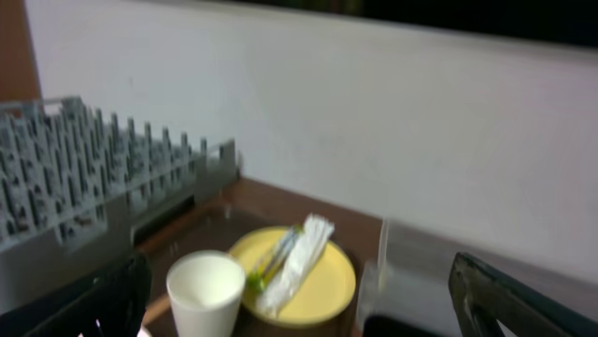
In this image, the depth of the spot at (x=207, y=23) is roughly 65 cm.
Along the depth axis, the spot at (x=89, y=100) lies beyond the spot at (x=585, y=101) by 36 cm.
The distance separating the spot at (x=142, y=85) and the spot at (x=207, y=23) is roughly 24 cm.
